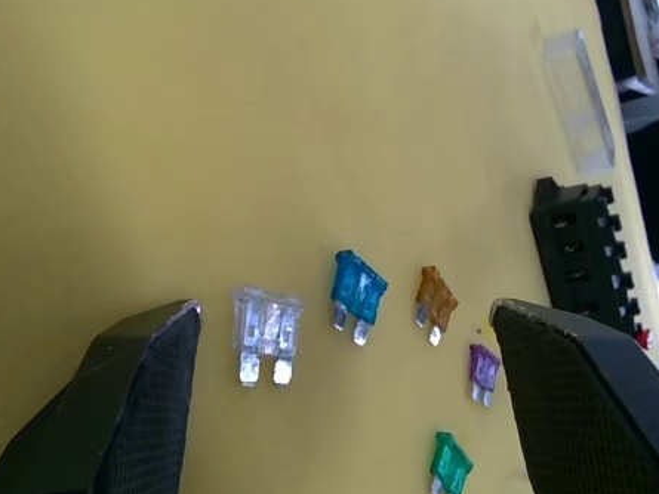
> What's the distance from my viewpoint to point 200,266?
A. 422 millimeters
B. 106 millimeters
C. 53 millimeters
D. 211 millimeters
B
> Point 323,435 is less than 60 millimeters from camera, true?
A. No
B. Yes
A
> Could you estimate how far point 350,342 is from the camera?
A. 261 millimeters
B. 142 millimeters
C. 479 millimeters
B
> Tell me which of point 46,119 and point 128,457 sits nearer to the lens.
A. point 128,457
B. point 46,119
A
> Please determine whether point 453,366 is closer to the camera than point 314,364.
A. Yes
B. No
B
